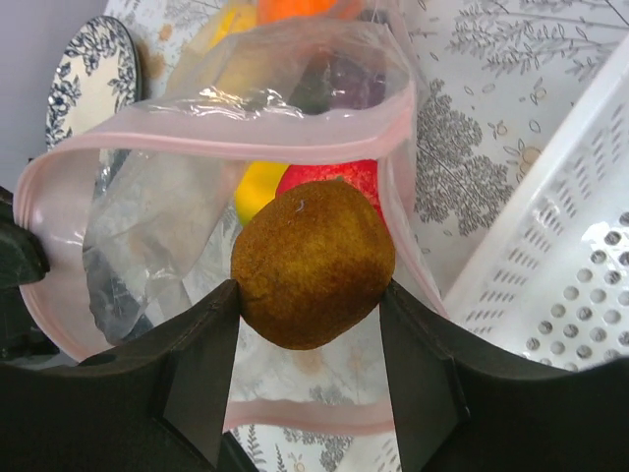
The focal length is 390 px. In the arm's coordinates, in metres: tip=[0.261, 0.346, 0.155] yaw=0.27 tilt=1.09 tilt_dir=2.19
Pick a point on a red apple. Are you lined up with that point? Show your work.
Red apple: at (359, 174)
Going straight down, the gripper lands at: (311, 289)
Gap right in the picture ≈ 0.007 m
Gap up in the picture ≈ 0.052 m
Picture right, in the arm's axes = (cos(yaw), sin(yaw)) = (cos(0.27), sin(0.27)) = (0.964, 0.267)
Picture up, in the arm's axes = (-sin(yaw), cos(yaw)) = (-0.267, 0.964)
Move = gap right × picture right + gap up × picture up = 0.007 × (0.964, 0.267) + 0.052 × (-0.267, 0.964) = (-0.007, 0.052) m
New position = tip + move = (0.261, 0.346) + (-0.007, 0.052) = (0.254, 0.398) m
Distance to move = √((-0.007)² + 0.052²) = 0.052 m
Lined up (within 0.02 m)? 0.052 ≥ 0.02, so no
